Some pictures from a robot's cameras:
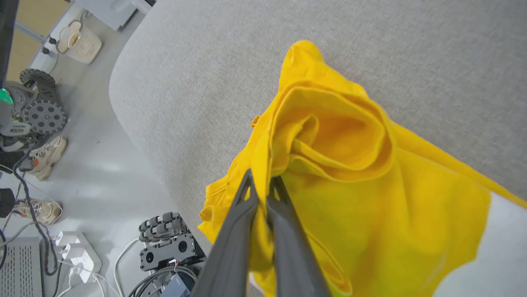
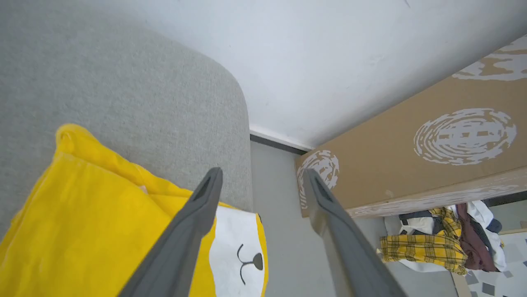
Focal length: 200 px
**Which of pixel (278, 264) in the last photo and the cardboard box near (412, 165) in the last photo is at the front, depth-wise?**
The cardboard box near (412, 165) in the last photo

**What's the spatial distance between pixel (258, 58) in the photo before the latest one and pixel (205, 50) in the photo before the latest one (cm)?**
8.8 cm

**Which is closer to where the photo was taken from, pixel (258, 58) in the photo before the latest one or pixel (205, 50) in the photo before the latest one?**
Pixel (258, 58) in the photo before the latest one

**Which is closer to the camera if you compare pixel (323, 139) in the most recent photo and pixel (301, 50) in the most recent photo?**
Pixel (301, 50) in the most recent photo

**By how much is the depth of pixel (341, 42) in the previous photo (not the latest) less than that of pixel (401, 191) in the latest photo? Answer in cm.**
32.9 cm

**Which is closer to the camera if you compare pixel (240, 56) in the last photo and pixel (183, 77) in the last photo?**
Pixel (183, 77) in the last photo

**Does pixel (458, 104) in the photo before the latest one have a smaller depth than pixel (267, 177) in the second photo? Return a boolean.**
True

